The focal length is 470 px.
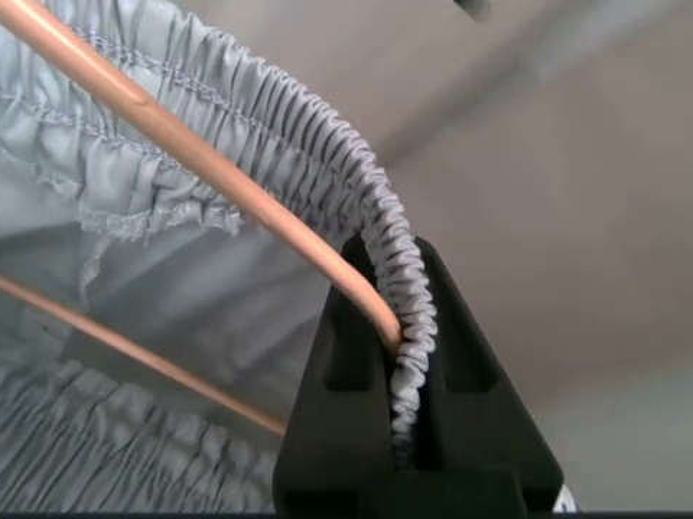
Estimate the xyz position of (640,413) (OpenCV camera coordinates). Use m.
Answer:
(0.608, 0.318, 0.953)

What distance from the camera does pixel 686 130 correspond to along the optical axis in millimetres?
951

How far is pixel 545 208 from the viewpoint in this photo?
1118mm

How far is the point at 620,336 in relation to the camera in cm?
98.1

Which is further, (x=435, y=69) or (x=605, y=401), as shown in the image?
(x=435, y=69)

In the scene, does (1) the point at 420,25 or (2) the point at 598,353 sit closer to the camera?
(2) the point at 598,353

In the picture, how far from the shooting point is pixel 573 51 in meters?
1.127

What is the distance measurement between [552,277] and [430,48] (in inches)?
30.37

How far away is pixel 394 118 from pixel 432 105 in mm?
134

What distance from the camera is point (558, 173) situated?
43.75 inches

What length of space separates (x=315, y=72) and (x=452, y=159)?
485mm

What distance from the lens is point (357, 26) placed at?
1270 millimetres

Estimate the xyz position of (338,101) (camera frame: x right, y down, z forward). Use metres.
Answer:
(-0.023, -0.514, 1.507)

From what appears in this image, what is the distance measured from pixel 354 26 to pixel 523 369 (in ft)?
3.263

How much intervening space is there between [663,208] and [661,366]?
0.327 metres

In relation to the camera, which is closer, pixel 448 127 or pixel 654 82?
pixel 654 82

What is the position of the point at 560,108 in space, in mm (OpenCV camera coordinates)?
(525, -370, 1129)

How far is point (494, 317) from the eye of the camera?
115.7cm

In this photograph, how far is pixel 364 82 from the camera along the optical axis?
57.65 inches

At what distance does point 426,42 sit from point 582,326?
0.901 meters

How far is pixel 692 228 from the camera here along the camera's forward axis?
92.2 cm
